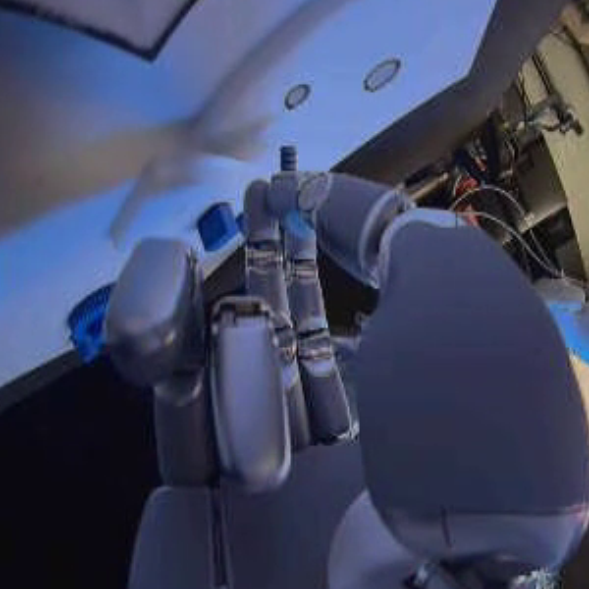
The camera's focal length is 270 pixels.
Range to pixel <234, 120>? approximately 0.103 m
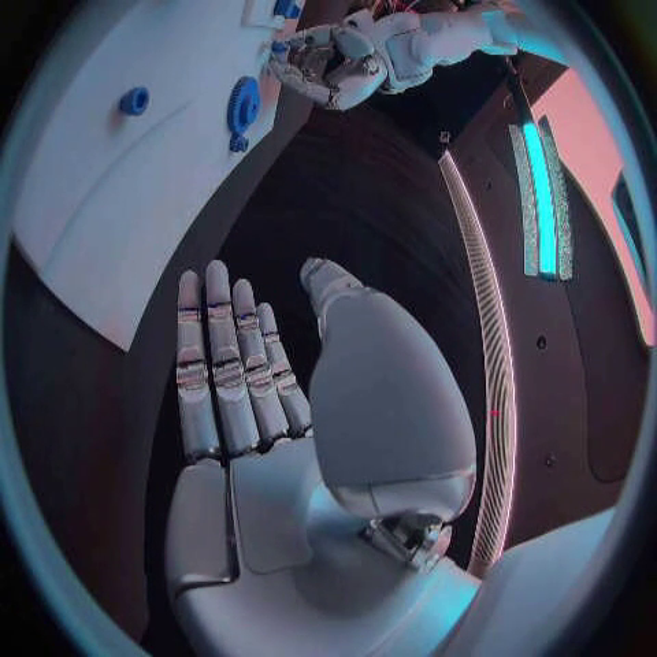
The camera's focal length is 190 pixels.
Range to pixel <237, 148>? approximately 0.184 m
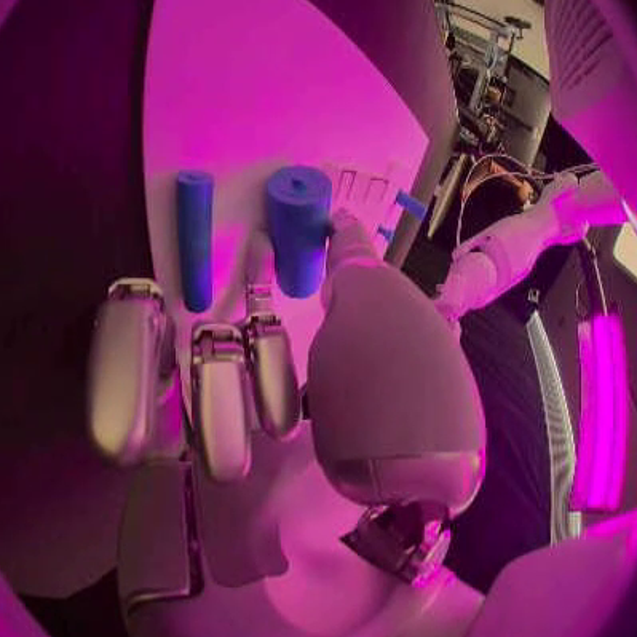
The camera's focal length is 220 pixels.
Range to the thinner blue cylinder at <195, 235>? approximately 0.068 m
